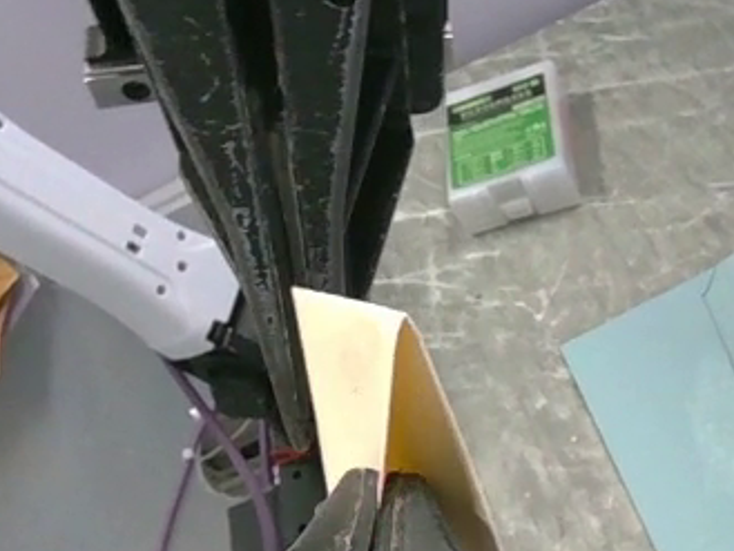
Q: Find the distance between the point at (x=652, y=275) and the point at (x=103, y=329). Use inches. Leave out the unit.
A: 18.4
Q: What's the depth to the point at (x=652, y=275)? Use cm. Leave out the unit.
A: 61.8
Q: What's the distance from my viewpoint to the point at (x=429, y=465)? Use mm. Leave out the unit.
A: 141
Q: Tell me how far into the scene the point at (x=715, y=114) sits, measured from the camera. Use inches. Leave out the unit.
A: 26.1
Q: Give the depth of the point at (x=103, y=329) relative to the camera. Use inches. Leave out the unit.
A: 33.1
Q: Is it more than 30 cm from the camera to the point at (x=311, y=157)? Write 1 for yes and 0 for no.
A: 0
